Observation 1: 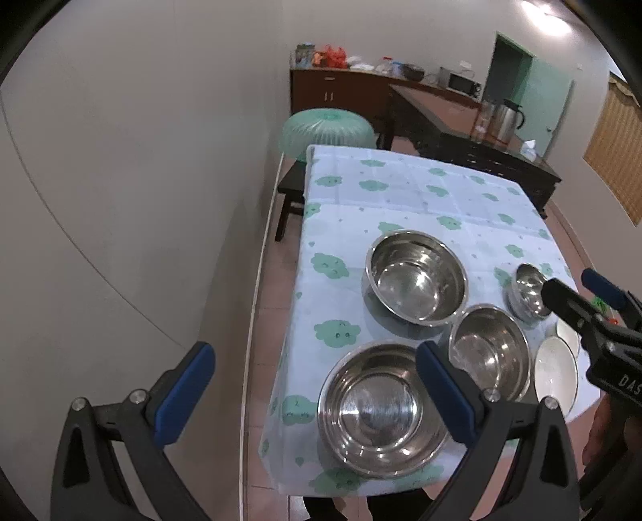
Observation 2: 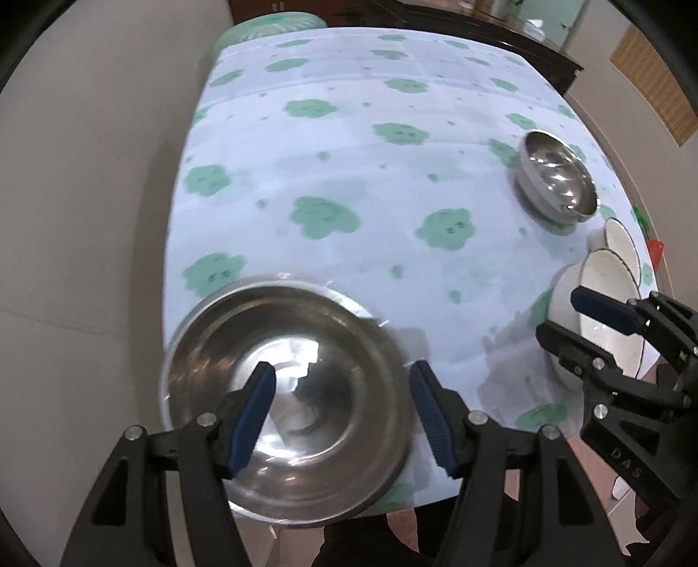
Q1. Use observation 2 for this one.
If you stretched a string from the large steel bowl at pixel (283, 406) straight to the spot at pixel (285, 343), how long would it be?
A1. 54mm

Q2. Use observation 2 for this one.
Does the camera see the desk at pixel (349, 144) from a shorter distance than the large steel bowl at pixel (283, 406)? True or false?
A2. false

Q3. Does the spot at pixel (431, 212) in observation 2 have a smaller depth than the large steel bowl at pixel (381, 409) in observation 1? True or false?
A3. true

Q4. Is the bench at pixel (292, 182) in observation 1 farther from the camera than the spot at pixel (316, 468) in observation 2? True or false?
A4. true

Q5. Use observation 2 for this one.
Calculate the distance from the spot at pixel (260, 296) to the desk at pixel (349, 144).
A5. 206mm

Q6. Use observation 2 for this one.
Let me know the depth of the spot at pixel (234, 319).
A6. 189mm

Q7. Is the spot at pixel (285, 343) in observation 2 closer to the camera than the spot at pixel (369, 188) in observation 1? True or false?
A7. true

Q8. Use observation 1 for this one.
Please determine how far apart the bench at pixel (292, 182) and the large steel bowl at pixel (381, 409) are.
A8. 1035mm

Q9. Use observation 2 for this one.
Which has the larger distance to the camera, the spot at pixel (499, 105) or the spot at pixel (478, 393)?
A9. the spot at pixel (499, 105)

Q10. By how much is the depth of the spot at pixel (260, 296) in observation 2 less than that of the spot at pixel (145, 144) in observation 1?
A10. 104mm

